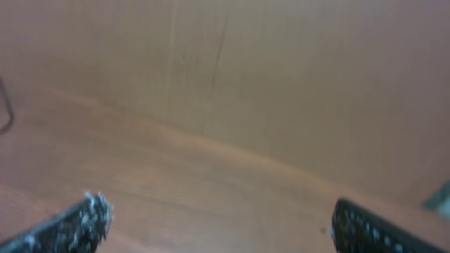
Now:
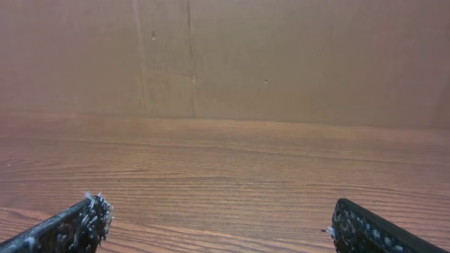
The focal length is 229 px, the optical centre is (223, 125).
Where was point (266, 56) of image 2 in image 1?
[276, 103]
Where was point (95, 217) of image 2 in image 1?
on the gripper
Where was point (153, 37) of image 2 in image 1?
[179, 56]
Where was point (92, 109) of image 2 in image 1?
[108, 98]
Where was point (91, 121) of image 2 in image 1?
[106, 112]
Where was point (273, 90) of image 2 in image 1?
[273, 132]
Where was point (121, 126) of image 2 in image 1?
[132, 126]
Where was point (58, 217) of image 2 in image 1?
on the gripper
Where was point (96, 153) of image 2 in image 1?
[107, 155]
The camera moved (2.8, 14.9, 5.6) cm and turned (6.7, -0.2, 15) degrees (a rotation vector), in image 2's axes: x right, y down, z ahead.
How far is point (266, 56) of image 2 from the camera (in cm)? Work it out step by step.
In image 1: (276, 103)
Lens distortion: small
With the camera's turn undone = (276, 103) rotated by (-6.7, 0.2, -15) degrees = (272, 117)
Disparity in y = 117 - 56 = 61 px
Pixels from centre = 117 - 125 = -8 px
Depth = (focal length × move down - pixels from centre × move ahead) / disparity = (229 × 14.9 - (-8) × 5.6) / 61 = (3412.1 - (-44.8)) / 61 = 3456.9 / 61 = 56.7 cm
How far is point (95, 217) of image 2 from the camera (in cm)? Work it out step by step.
In image 1: it moves with the camera, so can't triangulate
Depth ≈ 8.4 cm
